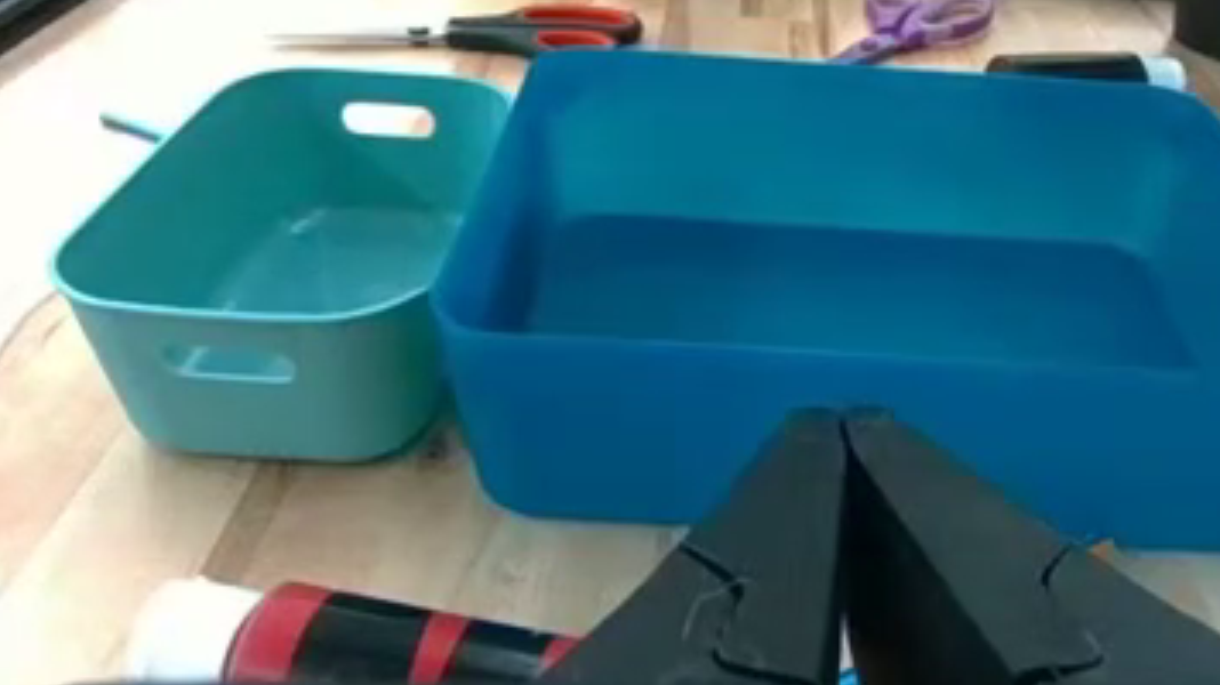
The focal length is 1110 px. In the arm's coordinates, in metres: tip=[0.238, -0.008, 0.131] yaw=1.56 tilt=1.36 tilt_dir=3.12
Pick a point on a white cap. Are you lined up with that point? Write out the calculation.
White cap: at (193, 614)
Spot straight below the gripper: below the picture
Error right in the picture ≈ -0.121 m
Error up in the picture ≈ 0.077 m
Picture right, in the arm's axes = (cos(yaw), sin(yaw)) = (cos(1.56), sin(1.56)) = (0.011, 1.000)
Picture up, in the arm's axes = (-sin(yaw), cos(yaw)) = (-1.000, 0.011)
Move = error right × picture right + error up × picture up = -0.121 × (0.011, 1.000) + 0.077 × (-1.000, 0.011) = (-0.078, -0.120) m
Target = tip + move = (0.238, -0.008) + (-0.078, -0.120) = (0.160, -0.128) m
Length of the move = √((-0.078)² + (-0.120)²) = 0.143 m
Lined up (within 0.02 m)? 0.143 ≥ 0.02, so no
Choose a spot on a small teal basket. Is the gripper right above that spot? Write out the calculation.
Small teal basket: at (245, 272)
Spot straight below the gripper: below the picture
Error right in the picture ≈ -0.175 m
Error up in the picture ≈ 0.240 m
Picture right, in the arm's axes = (cos(yaw), sin(yaw)) = (cos(1.56), sin(1.56)) = (0.011, 1.000)
Picture up, in the arm's axes = (-sin(yaw), cos(yaw)) = (-1.000, 0.011)
Move = error right × picture right + error up × picture up = -0.175 × (0.011, 1.000) + 0.240 × (-1.000, 0.011) = (-0.242, -0.172) m
Target = tip + move = (0.238, -0.008) + (-0.242, -0.172) = (-0.004, -0.180) m
Length of the move = √((-0.242)² + (-0.172)²) = 0.297 m
Lined up (within 0.02 m)? 0.297 ≥ 0.02, so no
